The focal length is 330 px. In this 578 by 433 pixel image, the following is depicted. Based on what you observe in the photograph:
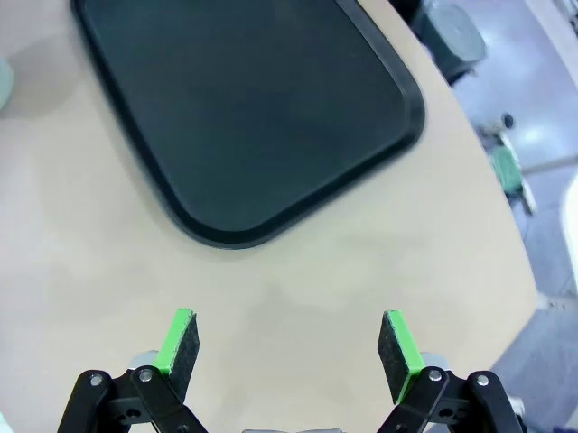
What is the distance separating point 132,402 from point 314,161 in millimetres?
229

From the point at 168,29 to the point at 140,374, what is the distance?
286mm

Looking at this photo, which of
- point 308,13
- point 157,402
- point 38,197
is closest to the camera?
point 157,402

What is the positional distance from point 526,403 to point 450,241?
6.408ft

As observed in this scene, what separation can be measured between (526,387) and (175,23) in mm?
2162

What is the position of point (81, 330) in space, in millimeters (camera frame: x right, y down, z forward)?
(-174, 89, 223)

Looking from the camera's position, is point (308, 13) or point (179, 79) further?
point (308, 13)

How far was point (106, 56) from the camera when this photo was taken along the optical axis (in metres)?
0.234

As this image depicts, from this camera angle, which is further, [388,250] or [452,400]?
[388,250]

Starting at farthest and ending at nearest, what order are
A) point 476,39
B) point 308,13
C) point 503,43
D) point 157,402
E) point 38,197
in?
point 503,43 > point 476,39 > point 308,13 > point 38,197 > point 157,402

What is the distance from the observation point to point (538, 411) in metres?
1.380

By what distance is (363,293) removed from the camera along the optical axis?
27.8cm

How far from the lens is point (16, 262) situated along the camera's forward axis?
0.691 feet

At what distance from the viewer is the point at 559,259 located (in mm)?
1459

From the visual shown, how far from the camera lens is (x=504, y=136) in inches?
50.65

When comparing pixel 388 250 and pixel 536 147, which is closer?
pixel 388 250

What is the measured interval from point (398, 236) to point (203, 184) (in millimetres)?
177

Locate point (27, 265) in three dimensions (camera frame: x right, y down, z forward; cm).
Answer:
(-22.6, 3.6, 21.4)

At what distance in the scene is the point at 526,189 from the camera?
134.4 centimetres

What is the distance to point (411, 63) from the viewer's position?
0.999 feet

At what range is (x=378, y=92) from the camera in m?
0.290

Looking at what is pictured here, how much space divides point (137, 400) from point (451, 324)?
0.307 meters

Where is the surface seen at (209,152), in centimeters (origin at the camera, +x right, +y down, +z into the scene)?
(-6.4, -5.8, 25.1)
